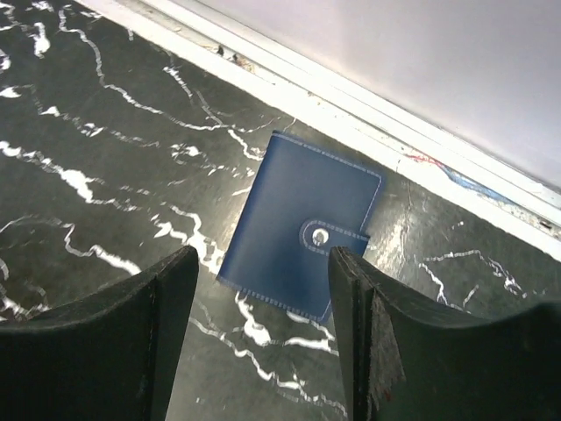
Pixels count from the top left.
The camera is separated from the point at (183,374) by 23.8 cm.
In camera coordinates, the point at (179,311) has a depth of 11.9 cm.
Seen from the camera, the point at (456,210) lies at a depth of 22.7 cm.
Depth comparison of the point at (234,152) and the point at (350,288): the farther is the point at (234,152).
